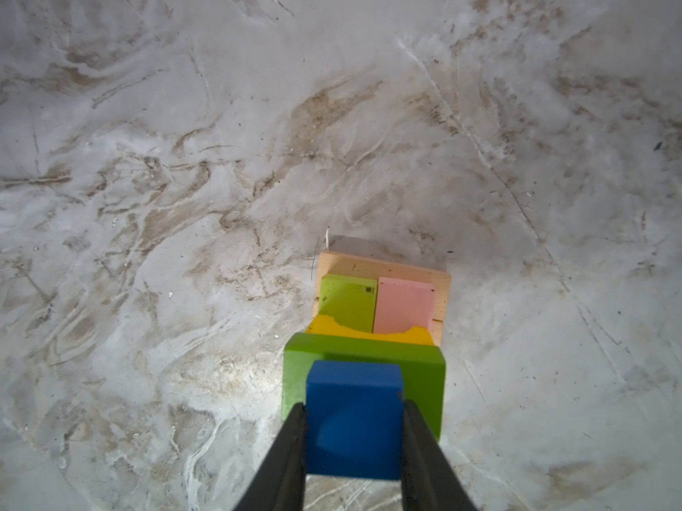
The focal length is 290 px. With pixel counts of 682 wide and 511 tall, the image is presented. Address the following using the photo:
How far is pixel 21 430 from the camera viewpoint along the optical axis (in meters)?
0.23

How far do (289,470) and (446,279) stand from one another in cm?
11.7

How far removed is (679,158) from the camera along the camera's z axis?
14.5 cm

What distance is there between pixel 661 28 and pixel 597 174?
7.5cm

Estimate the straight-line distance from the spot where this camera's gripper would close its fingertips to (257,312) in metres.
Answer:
0.11

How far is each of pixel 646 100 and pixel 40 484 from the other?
0.46m

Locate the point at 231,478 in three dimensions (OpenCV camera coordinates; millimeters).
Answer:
(-75, 144, 202)

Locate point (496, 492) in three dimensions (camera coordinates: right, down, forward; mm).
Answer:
(97, 139, 175)

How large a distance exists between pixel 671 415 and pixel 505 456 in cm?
9.5

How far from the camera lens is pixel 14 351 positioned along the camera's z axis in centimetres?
22.0

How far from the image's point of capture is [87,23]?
0.19 meters

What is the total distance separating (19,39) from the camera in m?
0.20

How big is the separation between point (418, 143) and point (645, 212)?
0.422 ft

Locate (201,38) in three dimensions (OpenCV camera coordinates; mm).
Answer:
(-85, -125, 179)

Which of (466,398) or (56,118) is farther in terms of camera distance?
(56,118)

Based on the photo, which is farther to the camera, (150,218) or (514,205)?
(150,218)

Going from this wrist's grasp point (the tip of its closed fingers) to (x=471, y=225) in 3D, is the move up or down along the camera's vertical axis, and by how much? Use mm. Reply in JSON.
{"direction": "up", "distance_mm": 66}

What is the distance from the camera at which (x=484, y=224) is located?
163mm

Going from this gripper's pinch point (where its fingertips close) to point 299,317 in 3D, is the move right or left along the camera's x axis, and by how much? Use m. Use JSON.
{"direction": "left", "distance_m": 0.029}

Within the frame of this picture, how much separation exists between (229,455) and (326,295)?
0.451ft

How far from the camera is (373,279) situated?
152 mm

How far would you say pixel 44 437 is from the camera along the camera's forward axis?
22.2cm

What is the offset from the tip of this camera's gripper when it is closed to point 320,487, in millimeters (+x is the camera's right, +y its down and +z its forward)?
(-16, 95, 98)

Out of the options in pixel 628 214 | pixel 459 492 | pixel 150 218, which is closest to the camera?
pixel 459 492

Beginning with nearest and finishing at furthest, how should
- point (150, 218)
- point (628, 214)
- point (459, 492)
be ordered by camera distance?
1. point (459, 492)
2. point (628, 214)
3. point (150, 218)

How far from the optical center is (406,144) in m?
0.17

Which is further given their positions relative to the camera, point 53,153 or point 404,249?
point 53,153
